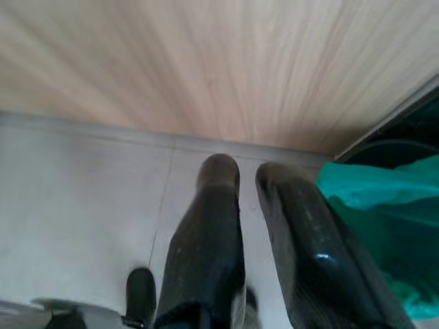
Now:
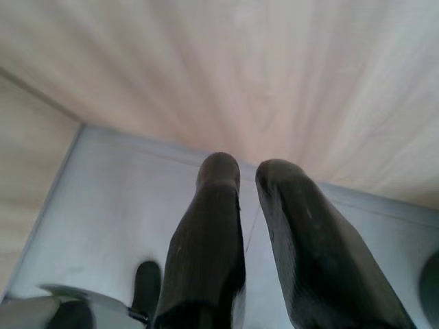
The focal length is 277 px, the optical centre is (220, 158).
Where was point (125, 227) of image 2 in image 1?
[49, 187]
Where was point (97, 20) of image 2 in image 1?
out of view
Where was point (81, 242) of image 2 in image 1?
[5, 204]
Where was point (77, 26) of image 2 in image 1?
out of view
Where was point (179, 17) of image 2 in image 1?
out of view
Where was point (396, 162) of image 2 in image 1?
[247, 102]
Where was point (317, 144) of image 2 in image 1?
[188, 91]
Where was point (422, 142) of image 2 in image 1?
[244, 78]
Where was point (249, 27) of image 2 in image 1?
out of view
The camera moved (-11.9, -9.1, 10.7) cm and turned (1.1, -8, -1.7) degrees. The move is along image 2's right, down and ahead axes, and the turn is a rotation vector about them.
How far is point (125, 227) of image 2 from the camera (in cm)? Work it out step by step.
Same point in image 1: (49, 187)
Lens distortion: small
Without the rotation = (49, 187) rotated by (-1.1, 8, 1.7) degrees = (97, 186)
Shift in y = 186 - 227 = -41 px
Pixels from centre = 186 - 158 = 28 px
Depth = (focal length * move down - pixels from centre * move ahead) / shift = (277 * (-9.1) - 28 * 10.7) / (-41) = (-2520.7 - 299.6) / (-41) = -2820.3 / (-41) = 68.8 cm
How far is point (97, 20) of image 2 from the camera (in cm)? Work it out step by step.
Same point in image 1: out of view, so can't triangulate
Depth ≈ 24.2 cm
